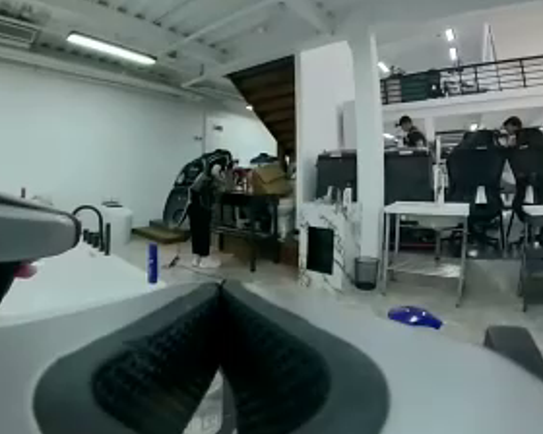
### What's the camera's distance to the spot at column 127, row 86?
459.8 cm.

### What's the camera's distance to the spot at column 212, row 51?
387.5 cm.

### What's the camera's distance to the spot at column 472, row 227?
312.4 cm.

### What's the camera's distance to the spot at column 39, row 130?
363.1 cm.

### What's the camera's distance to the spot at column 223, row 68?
407.4 cm.

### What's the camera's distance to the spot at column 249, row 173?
404.4 cm.

